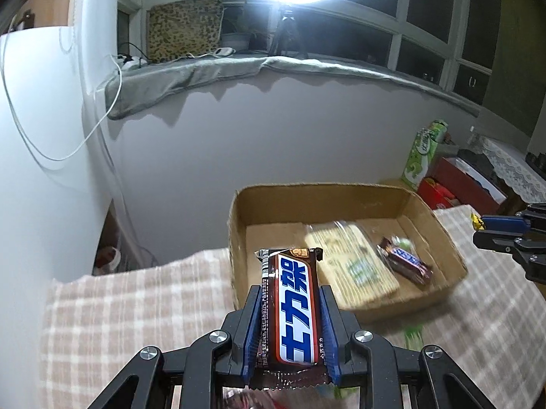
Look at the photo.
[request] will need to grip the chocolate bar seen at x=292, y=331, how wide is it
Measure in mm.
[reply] 27 mm
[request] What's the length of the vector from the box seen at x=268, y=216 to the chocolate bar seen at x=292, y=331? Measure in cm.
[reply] 22.8 cm
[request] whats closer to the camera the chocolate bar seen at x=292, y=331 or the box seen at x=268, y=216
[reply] The chocolate bar
